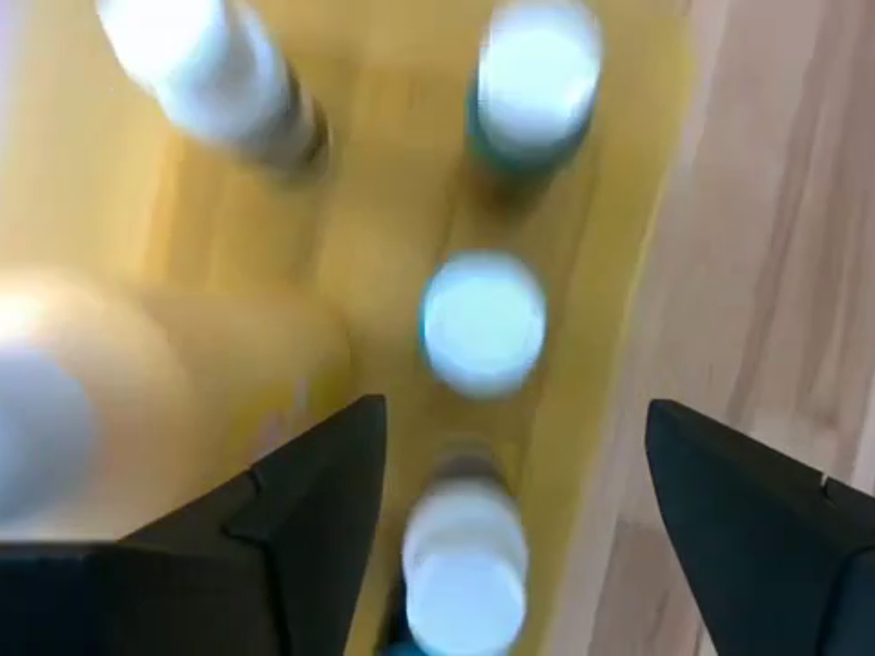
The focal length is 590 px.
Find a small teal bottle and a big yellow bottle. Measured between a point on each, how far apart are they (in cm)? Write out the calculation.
Small teal bottle: at (538, 75), depth ≈ 12.7 cm
Big yellow bottle: at (148, 385), depth ≈ 9.3 cm
Offset in the image plane ≈ 9.2 cm
Depth offset = 12.7 - 9.3 = 3.4 cm
Total distance = √(offset in the image plane² + depth offset²) = √(9.2² + 3.4²) = 9.8 cm
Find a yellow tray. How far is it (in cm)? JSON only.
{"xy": [174, 215], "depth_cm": 22.8}
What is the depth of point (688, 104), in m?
0.226
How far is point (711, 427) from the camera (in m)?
0.091
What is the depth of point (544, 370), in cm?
23.0
